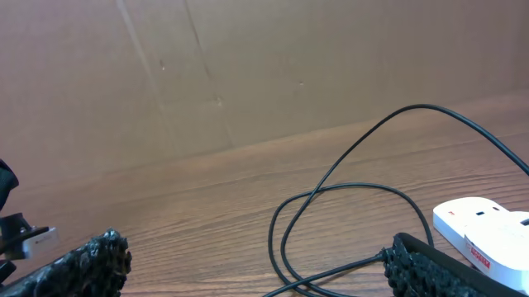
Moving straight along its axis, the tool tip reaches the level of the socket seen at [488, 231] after 4.1 inches.
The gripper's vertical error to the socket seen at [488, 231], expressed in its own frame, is 3.5 inches down.
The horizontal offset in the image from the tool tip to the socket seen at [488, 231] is 7.5 inches right.
